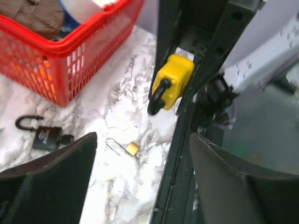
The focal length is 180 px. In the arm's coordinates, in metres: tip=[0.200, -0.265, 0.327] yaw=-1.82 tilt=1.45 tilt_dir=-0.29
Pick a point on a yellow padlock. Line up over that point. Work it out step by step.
Yellow padlock: at (173, 84)
Where the gripper would land: (105, 195)
Error right in the picture ≈ 0.022 m
Error up in the picture ≈ 0.048 m
Picture right, in the arm's axes = (cos(yaw), sin(yaw)) = (cos(-1.82), sin(-1.82)) = (-0.247, -0.969)
Picture up, in the arm's axes = (-sin(yaw), cos(yaw)) = (0.969, -0.247)
Move = error right × picture right + error up × picture up = 0.022 × (-0.247, -0.969) + 0.048 × (0.969, -0.247) = (0.041, -0.033) m
Goal = tip + move = (0.200, -0.265) + (0.041, -0.033) = (0.241, -0.298) m
Length of the move = √(0.041² + (-0.033)²) = 0.053 m
Lined up to begin with (within 0.02 m)? 0.053 ≥ 0.02, so no
